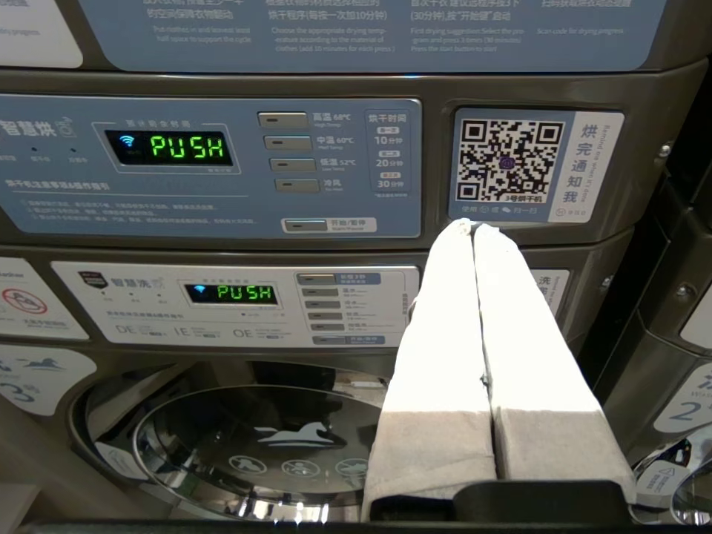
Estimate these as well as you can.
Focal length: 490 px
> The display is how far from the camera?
289mm
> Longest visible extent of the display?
71mm
